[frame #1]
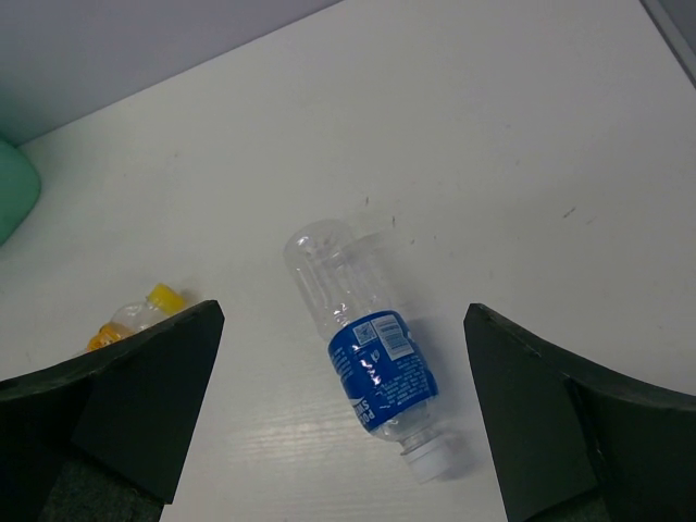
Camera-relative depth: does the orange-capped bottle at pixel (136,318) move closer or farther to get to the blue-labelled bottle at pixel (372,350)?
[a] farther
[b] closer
b
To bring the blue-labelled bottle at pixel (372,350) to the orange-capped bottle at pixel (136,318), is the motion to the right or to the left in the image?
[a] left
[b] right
a
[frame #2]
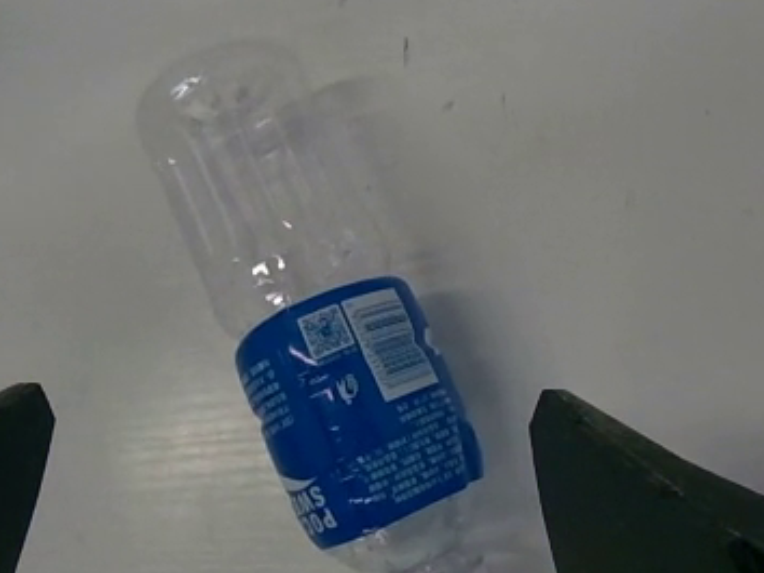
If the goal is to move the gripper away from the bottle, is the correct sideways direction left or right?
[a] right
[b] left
b
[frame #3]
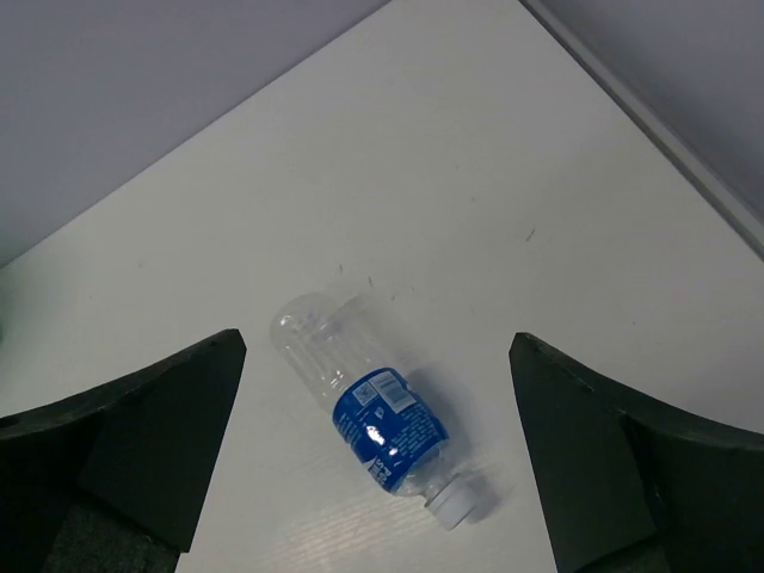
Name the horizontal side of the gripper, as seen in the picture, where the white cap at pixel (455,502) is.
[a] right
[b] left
a
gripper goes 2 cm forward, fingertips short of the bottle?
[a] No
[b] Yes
b
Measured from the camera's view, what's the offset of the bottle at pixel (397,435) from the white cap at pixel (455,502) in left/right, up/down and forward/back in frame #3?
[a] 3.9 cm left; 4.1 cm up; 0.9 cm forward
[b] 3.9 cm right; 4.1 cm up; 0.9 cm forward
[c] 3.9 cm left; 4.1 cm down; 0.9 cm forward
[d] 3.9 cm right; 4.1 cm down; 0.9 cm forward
a
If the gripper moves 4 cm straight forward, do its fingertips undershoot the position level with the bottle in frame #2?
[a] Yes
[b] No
a
